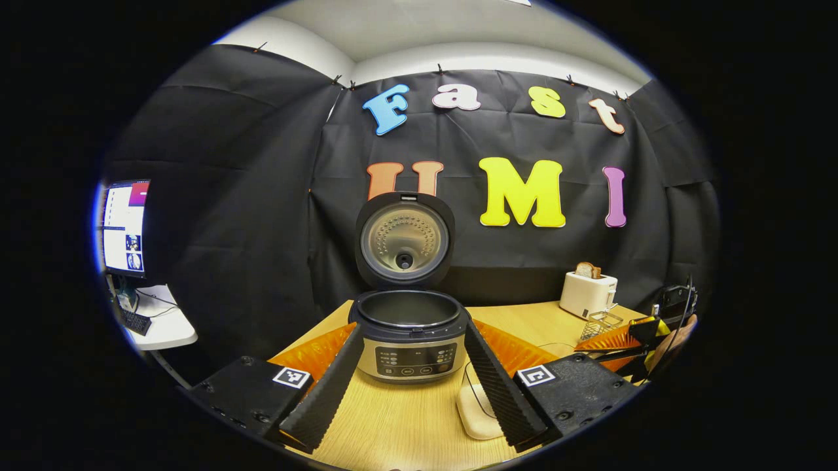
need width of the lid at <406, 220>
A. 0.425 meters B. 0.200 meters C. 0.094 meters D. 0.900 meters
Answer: B.
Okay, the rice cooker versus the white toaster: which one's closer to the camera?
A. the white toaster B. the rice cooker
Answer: B.
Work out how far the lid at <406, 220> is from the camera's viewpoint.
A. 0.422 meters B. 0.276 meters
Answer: A.
